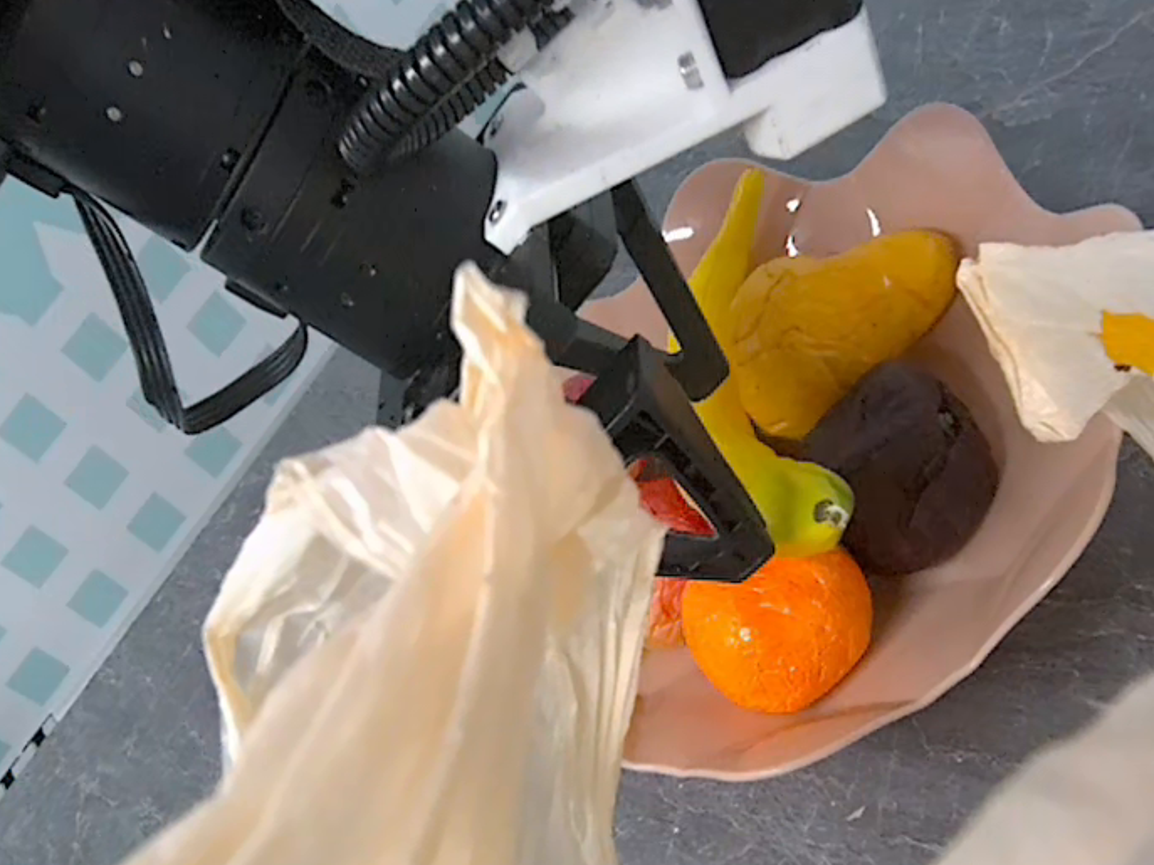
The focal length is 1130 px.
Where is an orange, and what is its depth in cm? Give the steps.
Location: (776, 632)
Edges: (696, 663), (872, 605)
Apparent span = sqrt((872 - 696)**2 + (663 - 605)**2) = 185 px
Real span ~ 5.7 cm
Distance from the camera = focal length * real span / apparent span = 1130 * 5.7 / 185 = 34.8 cm
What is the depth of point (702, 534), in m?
0.297
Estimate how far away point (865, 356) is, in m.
0.389
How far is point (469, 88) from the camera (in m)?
0.229
